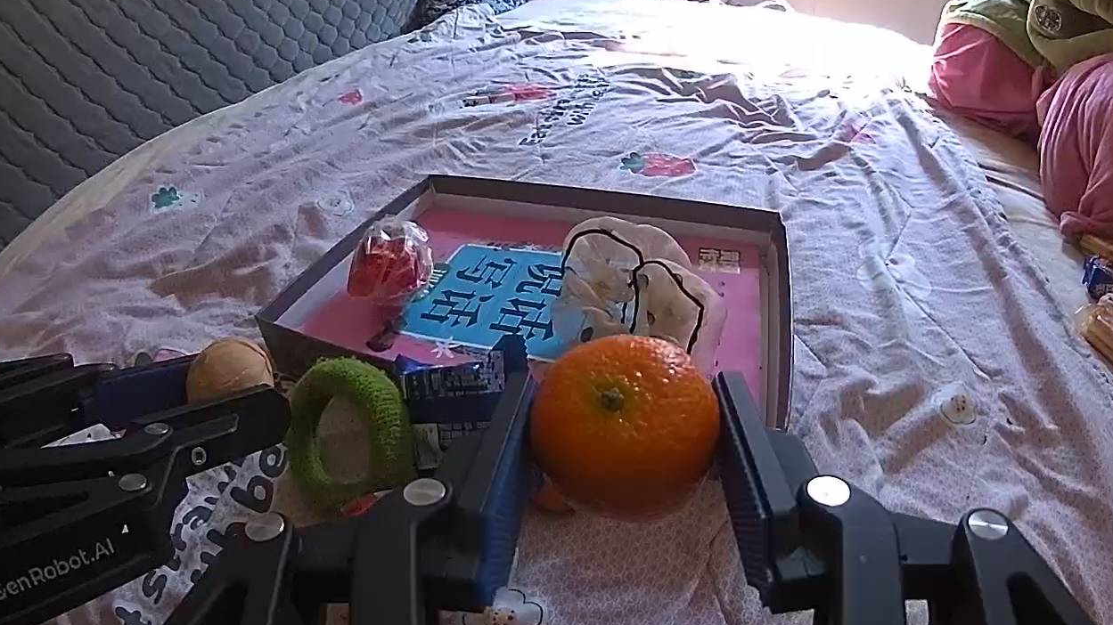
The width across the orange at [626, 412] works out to thirty-six millimetres.
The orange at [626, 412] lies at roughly ninety-six millimetres from the camera.
